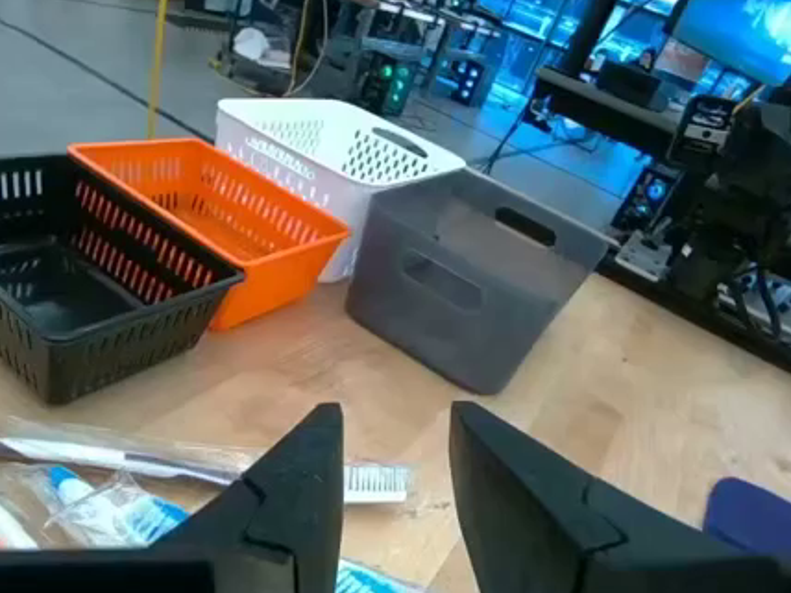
Input: Which half, top or bottom, does the grey bin @ (527, 254) occupy after the frame is given a three-quarter turn anticlockwise?
Output: bottom
Input: A hand reaching in from which edge of the photo is less likely to knock the grey bin @ (527, 254), left or right?
Output: left
